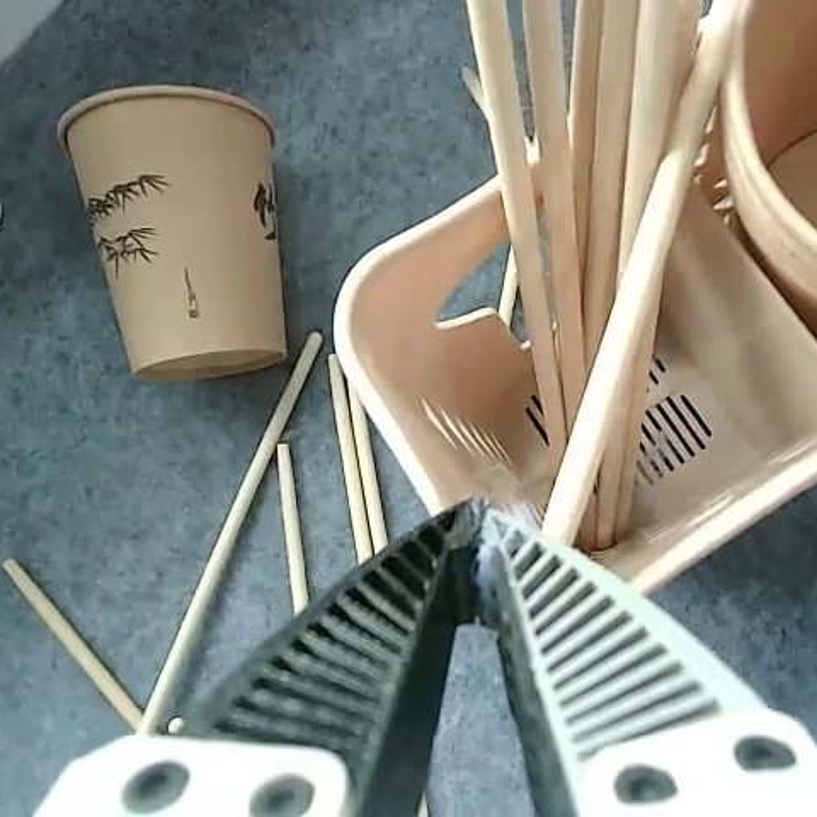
the upright paper cup at (179, 230) major axis length (cm): 10.1
